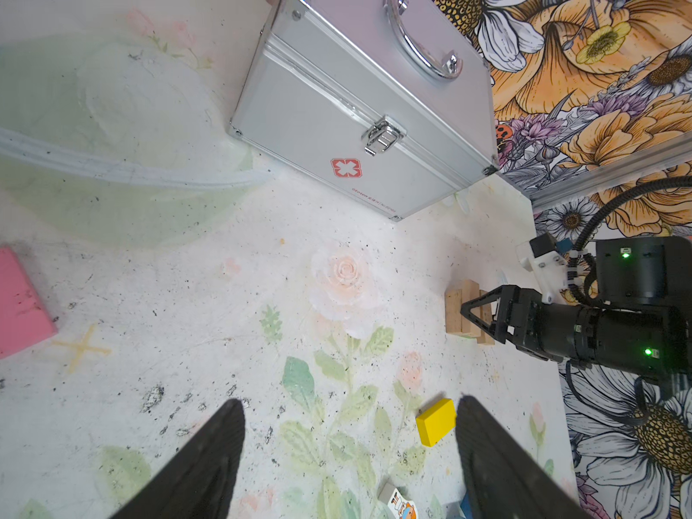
Query: Please report the distance between the lens and pixel (501, 317). Round it.
Result: 35 centimeters.
Query: Pixel (501, 317) from pixel (583, 94), distance? Round it.
Result: 45 centimeters.
Query: Tell me which of pixel (686, 341) and pixel (49, 467) sits nearer to the lens.
Result: Pixel (49, 467).
Query: what depth is pixel (637, 388) at
Round it.
Result: 58 centimeters.
Query: I'd like to know the distance between pixel (399, 161) and pixel (49, 467). Round it.
Result: 36 centimeters.
Query: Find the depth of pixel (671, 67). Round it.
Result: 45 centimeters.
